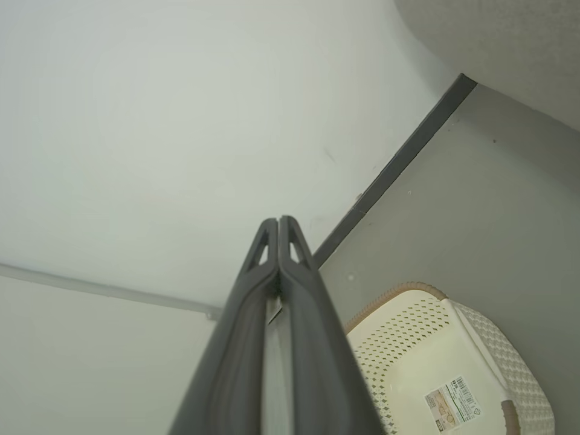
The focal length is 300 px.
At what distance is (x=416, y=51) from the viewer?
0.53 metres

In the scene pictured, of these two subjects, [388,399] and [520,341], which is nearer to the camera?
[520,341]

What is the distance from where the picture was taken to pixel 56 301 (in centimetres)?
69.9

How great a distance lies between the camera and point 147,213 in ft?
2.16

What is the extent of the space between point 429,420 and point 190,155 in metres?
0.62

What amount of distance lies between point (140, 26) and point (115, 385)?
0.74 meters

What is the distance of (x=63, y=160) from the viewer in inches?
21.29

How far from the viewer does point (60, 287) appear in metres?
0.73

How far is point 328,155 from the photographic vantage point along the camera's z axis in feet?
2.10

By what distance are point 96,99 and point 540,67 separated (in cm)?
58.8

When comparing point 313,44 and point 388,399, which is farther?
point 388,399

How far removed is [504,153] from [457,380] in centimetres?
36.8

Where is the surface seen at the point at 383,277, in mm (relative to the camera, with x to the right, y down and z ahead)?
(200, 128, 662)

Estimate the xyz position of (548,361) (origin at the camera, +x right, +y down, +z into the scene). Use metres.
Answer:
(0.328, 0.183, 0.394)

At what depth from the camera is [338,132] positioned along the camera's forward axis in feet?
1.99

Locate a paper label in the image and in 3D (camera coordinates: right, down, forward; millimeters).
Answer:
(451, 401), at (246, 281, 470)

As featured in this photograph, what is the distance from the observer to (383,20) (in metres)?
0.48

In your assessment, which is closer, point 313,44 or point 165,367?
point 313,44
